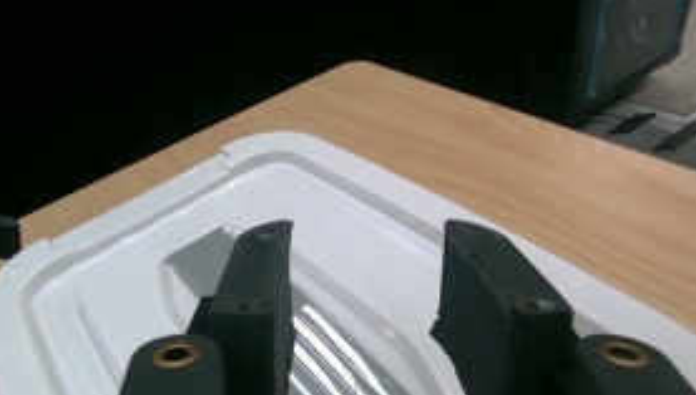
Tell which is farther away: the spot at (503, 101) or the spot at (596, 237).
the spot at (503, 101)

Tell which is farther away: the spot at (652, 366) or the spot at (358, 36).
the spot at (358, 36)

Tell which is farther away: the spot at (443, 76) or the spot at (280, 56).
the spot at (443, 76)

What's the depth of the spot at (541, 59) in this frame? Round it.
1.4 m

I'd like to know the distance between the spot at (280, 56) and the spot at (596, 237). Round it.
1.0 m

